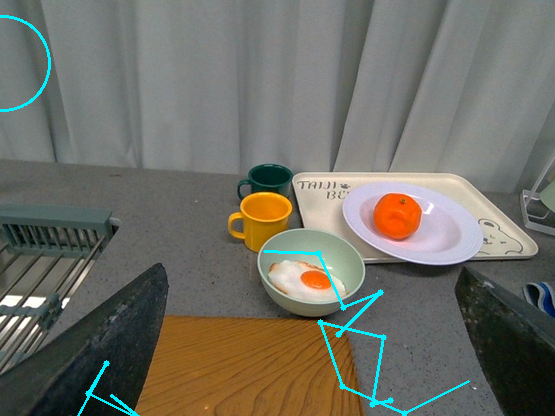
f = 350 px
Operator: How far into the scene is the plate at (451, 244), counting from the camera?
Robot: 55.8cm
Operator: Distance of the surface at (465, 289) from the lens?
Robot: 9.5cm
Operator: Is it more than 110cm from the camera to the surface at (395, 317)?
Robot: no
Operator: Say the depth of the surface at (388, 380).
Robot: 36.3cm
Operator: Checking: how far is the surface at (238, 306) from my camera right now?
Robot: 43.7cm
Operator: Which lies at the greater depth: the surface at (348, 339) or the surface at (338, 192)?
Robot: the surface at (338, 192)
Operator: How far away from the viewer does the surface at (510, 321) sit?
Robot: 7.8cm
